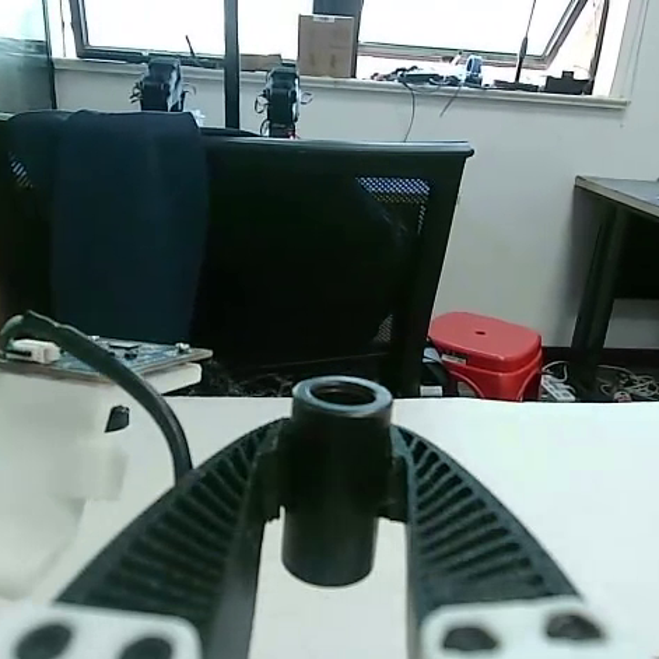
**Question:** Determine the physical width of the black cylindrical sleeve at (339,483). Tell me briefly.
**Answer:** Looks like 0.022 m.

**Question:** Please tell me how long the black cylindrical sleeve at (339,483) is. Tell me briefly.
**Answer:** About 0.045 m, I think.

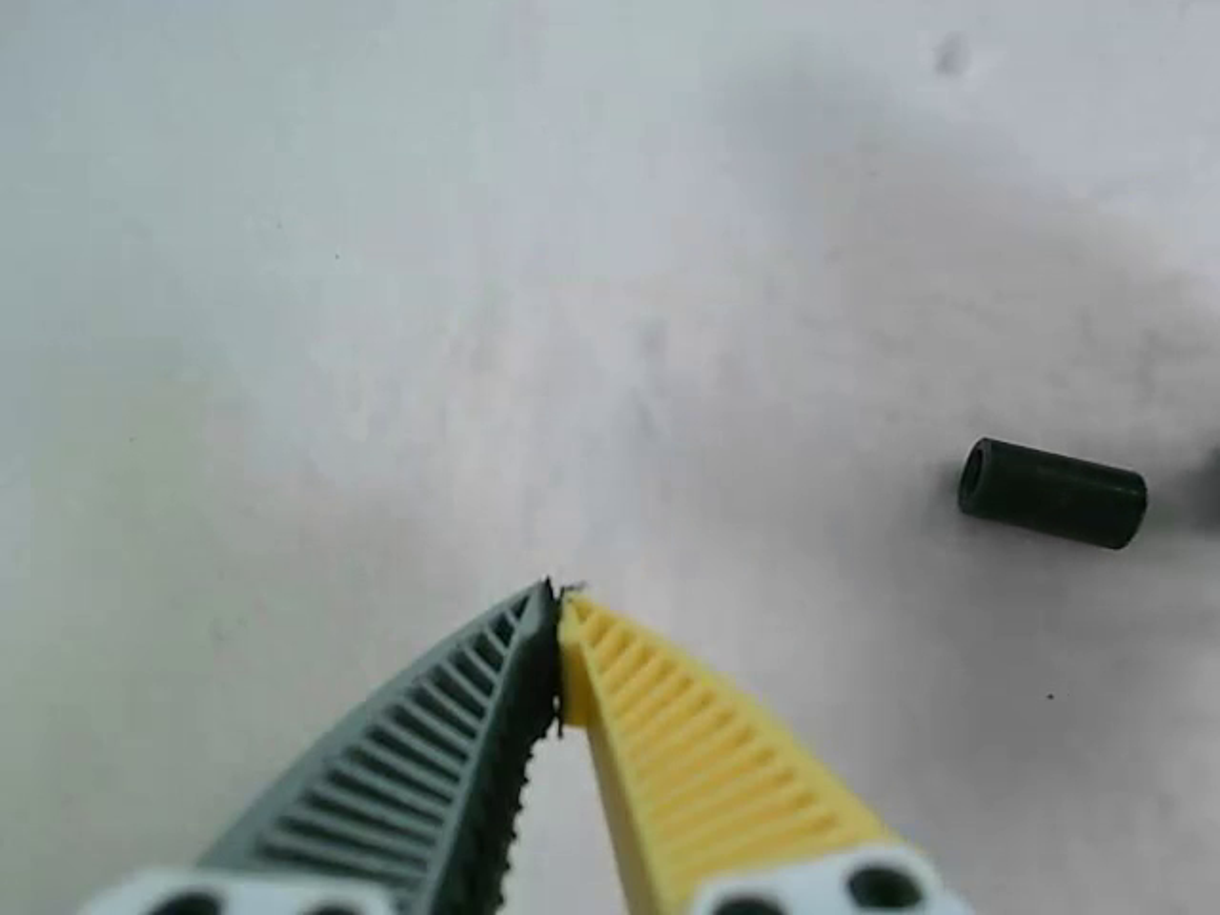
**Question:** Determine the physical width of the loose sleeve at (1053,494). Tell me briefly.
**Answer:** Looks like 0.017 m.

